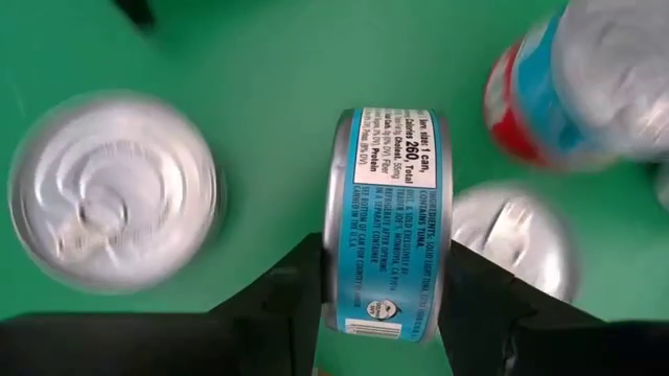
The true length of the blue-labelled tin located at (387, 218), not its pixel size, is 7.0 cm.
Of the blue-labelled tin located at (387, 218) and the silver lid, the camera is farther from the silver lid.
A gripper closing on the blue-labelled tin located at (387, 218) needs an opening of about 3.3 cm.
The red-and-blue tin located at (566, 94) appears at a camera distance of 14.7 cm.
